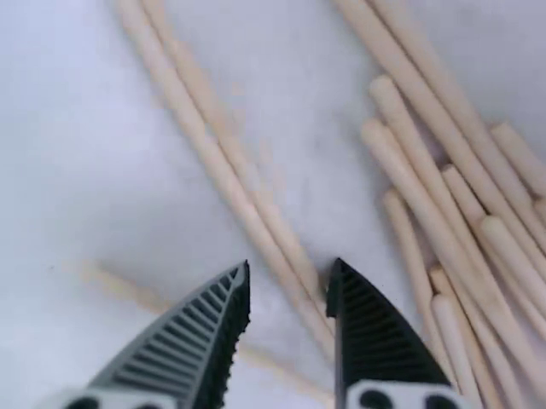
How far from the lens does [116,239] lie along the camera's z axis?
4.79 inches

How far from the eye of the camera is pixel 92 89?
10.2 cm

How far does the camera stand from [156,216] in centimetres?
11.8

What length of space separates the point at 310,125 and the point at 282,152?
11mm

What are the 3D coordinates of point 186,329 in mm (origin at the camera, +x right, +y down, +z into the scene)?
(-22, 31, 95)

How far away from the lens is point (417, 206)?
0.111 metres

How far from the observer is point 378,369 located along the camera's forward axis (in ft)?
0.278

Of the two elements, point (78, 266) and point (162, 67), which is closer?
point (162, 67)

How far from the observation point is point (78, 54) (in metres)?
0.098

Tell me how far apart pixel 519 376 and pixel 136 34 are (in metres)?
0.168

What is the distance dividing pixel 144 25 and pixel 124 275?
0.077 metres

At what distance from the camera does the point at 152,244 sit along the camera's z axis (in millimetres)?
122

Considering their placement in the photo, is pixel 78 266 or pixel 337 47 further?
pixel 78 266

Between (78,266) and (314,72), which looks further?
(78,266)

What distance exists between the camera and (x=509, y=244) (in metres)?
0.114

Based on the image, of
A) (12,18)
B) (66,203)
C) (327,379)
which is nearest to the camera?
(12,18)

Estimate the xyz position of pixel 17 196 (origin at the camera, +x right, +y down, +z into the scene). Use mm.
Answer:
(-77, -3, 115)

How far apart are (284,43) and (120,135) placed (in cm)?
5.1

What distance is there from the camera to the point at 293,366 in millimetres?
145

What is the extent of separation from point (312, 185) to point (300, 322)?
0.172ft

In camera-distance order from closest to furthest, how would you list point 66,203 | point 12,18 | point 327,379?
point 12,18 → point 66,203 → point 327,379

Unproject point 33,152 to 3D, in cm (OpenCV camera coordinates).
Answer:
(-6.8, -1.5, 10.9)

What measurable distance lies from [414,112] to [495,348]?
0.088 m
